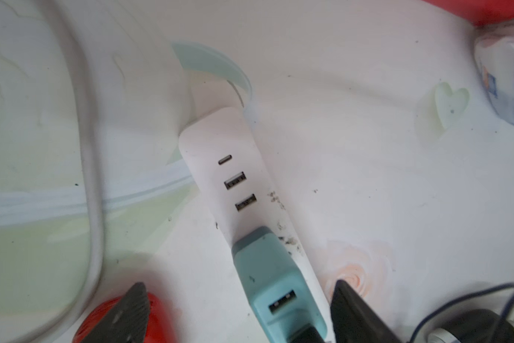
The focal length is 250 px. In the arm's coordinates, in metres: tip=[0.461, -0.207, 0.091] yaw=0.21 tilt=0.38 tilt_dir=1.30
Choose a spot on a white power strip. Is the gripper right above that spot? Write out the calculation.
White power strip: pixel (216, 143)
Where the gripper would land: (225, 234)
Offset right in the image: about -0.005 m
Offset up in the image: about 0.050 m
Image right, in the arm's axes = (cos(yaw), sin(yaw)) = (cos(0.21), sin(0.21)) = (0.978, 0.208)
Image up, in the arm's axes = (-sin(yaw), cos(yaw)) = (-0.208, 0.978)
Move = offset right * image right + offset up * image up = -0.005 * (0.978, 0.208) + 0.050 * (-0.208, 0.978) = (-0.015, 0.048) m
New position = tip + move = (0.461, -0.207) + (-0.015, 0.048) = (0.446, -0.159) m
Length of the move = sqrt((-0.015)^2 + 0.048^2) = 0.050 m
Lined up (within 0.02 m)? 0.050 >= 0.02, so no
